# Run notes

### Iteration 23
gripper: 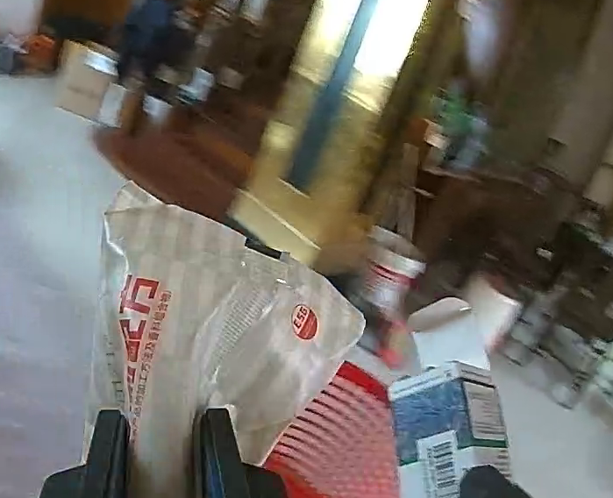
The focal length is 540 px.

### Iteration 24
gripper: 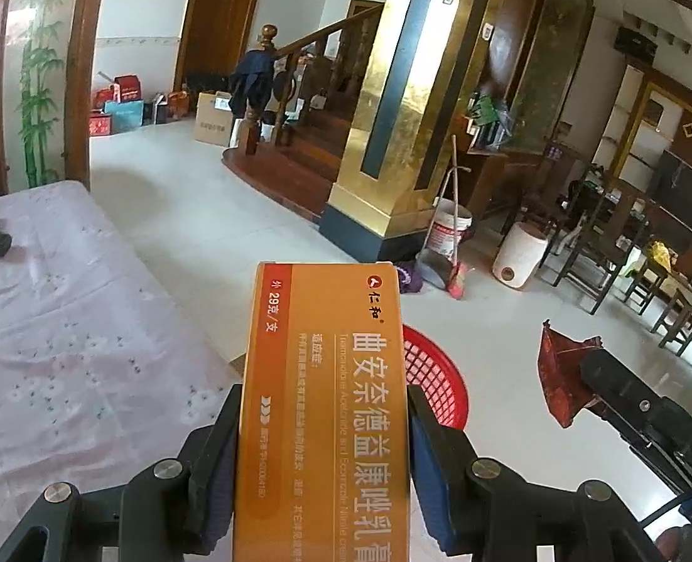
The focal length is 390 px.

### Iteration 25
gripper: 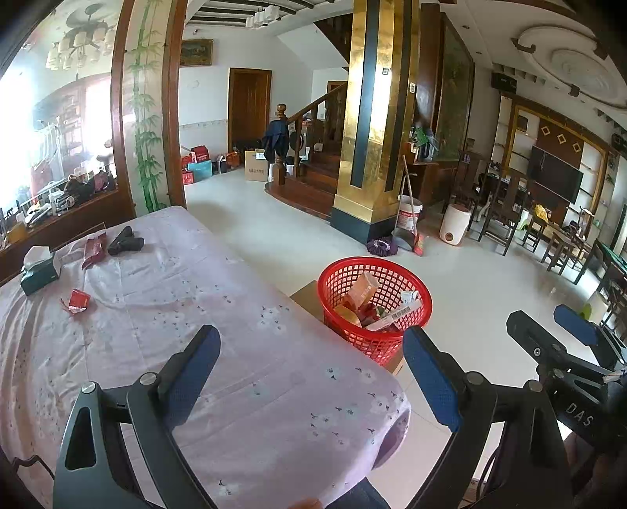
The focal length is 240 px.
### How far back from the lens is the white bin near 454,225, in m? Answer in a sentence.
I'd say 2.25 m.

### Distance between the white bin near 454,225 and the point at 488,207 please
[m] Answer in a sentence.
That's roughly 1.28 m.

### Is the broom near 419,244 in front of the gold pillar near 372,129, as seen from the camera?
no

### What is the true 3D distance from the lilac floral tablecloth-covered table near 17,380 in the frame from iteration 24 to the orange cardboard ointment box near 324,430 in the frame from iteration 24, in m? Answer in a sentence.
That's roughly 0.40 m.

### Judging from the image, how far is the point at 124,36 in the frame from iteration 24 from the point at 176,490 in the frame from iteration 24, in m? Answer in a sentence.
It's about 4.82 m.

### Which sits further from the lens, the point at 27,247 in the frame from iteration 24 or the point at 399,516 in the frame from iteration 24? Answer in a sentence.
The point at 27,247 in the frame from iteration 24 sits farther back.

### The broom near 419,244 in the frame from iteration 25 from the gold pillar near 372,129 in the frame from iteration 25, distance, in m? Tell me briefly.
Estimated: 1.14 m.

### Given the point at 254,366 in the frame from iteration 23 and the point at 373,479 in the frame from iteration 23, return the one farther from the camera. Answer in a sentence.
It would be the point at 373,479 in the frame from iteration 23.

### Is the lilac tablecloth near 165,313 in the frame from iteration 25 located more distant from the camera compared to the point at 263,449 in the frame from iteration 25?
yes

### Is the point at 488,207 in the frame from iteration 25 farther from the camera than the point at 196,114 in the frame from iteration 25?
no

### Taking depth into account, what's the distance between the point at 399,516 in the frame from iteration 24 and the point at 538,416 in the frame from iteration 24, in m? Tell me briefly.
1.83 m

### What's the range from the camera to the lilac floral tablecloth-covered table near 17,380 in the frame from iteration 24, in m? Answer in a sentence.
I'd estimate 0.29 m.

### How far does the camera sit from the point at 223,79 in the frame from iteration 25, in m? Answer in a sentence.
That's 3.42 m.

